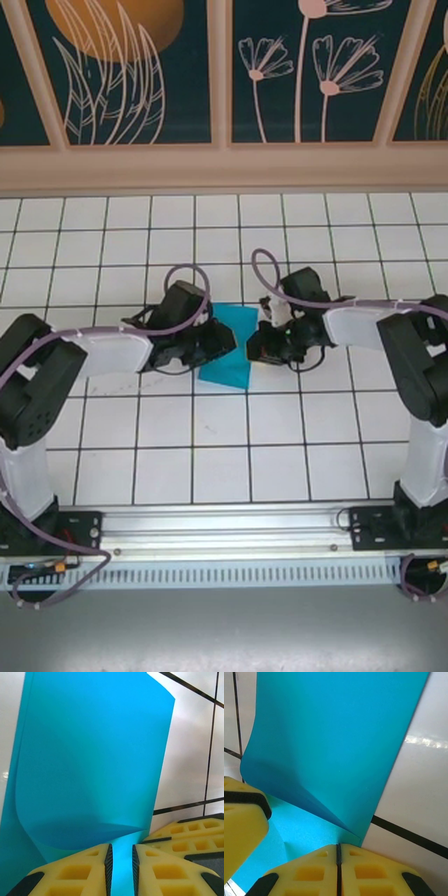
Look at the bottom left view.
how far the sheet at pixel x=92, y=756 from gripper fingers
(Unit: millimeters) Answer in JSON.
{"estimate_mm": 52}
